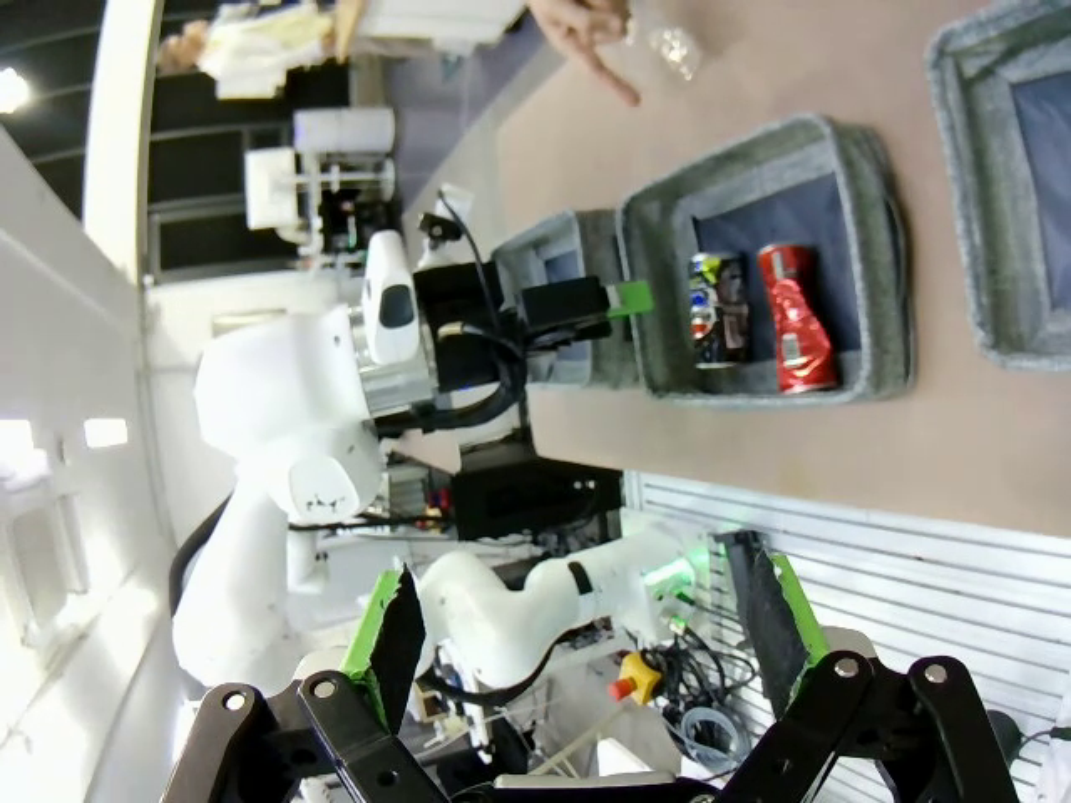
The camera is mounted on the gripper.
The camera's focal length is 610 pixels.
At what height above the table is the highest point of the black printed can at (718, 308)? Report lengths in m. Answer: Its top is 0.053 m up.
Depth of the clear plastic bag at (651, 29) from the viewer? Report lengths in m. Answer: About 0.621 m.
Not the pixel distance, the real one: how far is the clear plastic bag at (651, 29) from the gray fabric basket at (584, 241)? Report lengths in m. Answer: That's roughly 0.281 m.
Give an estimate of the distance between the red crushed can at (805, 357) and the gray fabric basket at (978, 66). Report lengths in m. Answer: roughly 0.280 m
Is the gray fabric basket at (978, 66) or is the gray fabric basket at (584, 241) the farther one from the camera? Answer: The farther one is the gray fabric basket at (584, 241).
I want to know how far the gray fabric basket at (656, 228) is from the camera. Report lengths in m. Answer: About 0.638 m.
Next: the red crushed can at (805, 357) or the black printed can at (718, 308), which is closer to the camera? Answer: That's the red crushed can.
